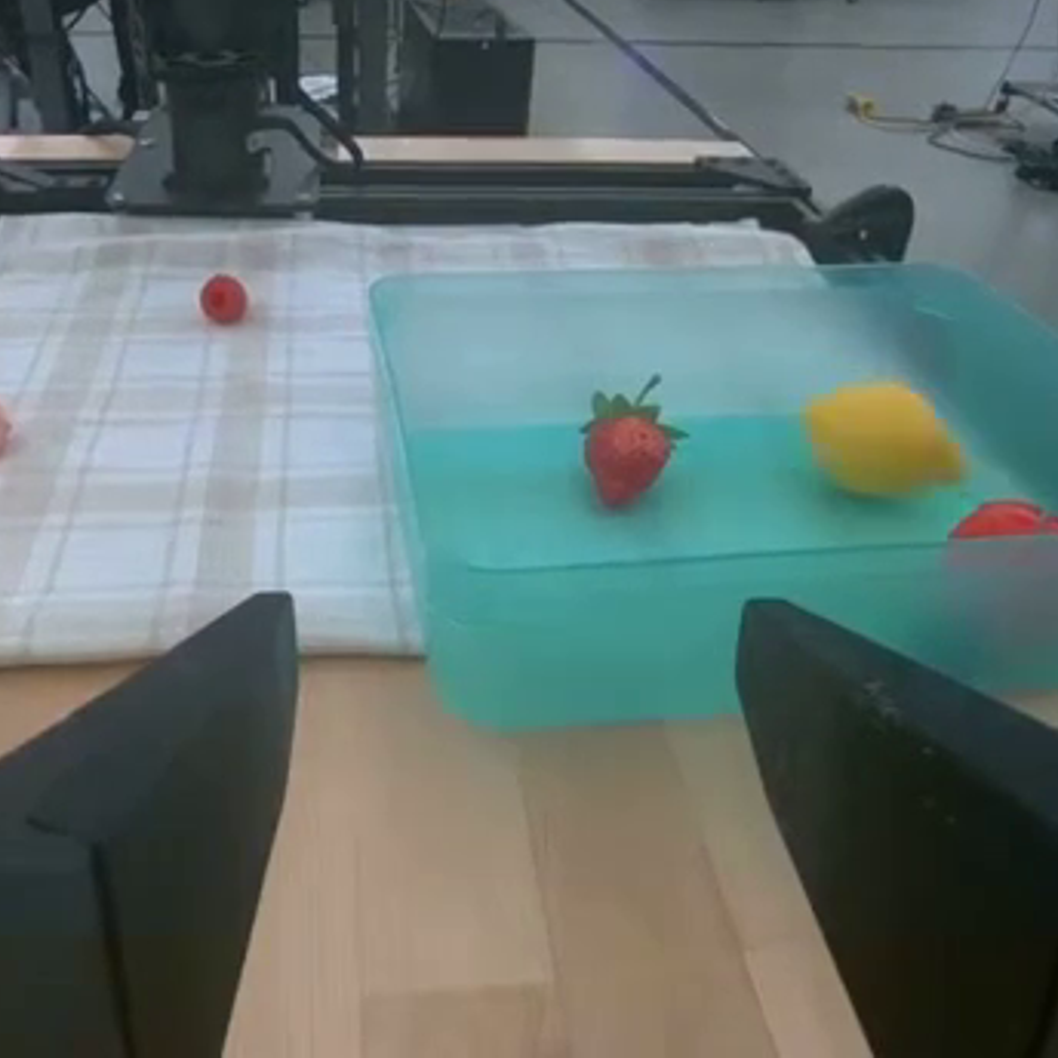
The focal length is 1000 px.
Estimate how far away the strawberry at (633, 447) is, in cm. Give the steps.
Physical size ≈ 3.6 cm
Endpoints: (612, 399), (649, 483)
Size in pixels = √((649 - 612)² + (483 - 399)²) = 92 px
Depth = focal length × physical size / size in pixels = 1000 × 3.6 / 92 = 39.1 cm
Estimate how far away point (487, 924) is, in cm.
25.2
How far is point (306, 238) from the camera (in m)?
0.585
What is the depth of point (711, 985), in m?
0.241
